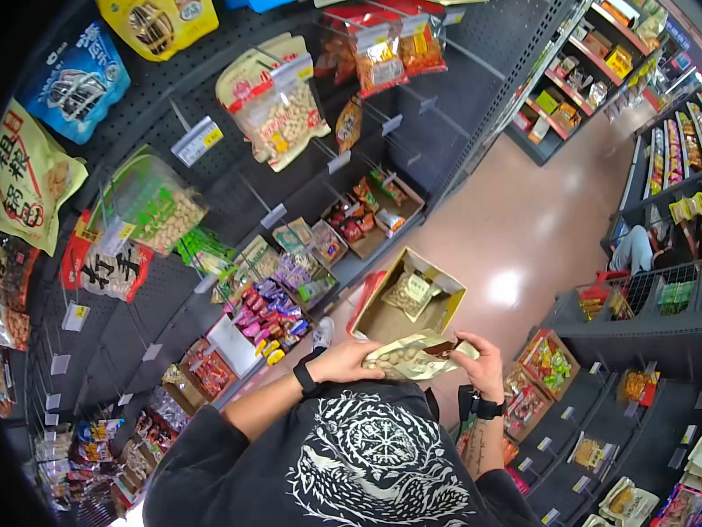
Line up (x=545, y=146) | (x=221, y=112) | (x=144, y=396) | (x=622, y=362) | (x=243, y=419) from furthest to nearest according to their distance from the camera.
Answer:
(x=545, y=146)
(x=144, y=396)
(x=622, y=362)
(x=221, y=112)
(x=243, y=419)

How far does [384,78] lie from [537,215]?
1844 mm

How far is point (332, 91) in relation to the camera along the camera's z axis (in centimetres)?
56.6

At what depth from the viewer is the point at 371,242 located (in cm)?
134.0

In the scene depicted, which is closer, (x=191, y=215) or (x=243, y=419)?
(x=243, y=419)

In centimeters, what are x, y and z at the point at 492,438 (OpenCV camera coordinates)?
(23.8, 30.9, 35.0)

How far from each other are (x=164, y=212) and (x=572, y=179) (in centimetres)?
239.7

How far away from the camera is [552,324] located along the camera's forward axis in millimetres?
1202

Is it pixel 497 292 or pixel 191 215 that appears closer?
pixel 191 215

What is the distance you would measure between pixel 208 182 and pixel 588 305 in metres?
1.950

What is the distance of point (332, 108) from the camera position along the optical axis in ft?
2.065

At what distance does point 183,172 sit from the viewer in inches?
20.17

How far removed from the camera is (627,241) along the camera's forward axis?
112.5 cm

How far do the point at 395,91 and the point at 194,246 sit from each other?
3.009 feet

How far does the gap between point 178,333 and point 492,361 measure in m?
1.137

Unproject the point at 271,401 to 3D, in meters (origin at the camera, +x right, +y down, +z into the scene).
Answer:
(-0.137, 0.222, 0.386)

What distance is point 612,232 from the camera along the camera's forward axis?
1.400 metres

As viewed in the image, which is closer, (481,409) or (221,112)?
(481,409)

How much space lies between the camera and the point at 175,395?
1180 millimetres

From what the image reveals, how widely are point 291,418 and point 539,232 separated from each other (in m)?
2.185

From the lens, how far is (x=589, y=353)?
972mm

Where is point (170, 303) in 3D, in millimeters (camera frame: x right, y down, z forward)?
(-642, 131, 786)

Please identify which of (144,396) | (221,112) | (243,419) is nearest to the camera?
(243,419)
